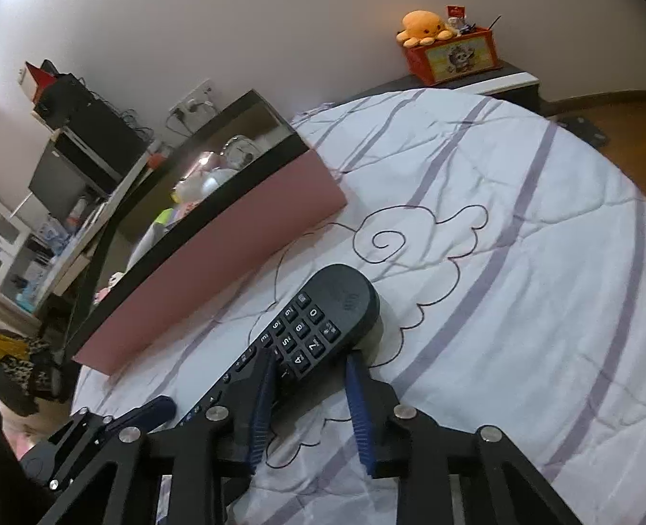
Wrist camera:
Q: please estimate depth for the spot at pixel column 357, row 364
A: Maybe 105 millimetres.
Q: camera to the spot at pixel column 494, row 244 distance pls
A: About 115 millimetres from the camera.
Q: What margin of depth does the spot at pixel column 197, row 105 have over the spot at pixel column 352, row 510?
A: Looks like 934 millimetres.
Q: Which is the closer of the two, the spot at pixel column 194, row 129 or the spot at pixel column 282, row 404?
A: The spot at pixel column 282, row 404, by the look of it.
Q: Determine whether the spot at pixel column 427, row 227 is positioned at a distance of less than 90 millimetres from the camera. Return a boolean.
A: false
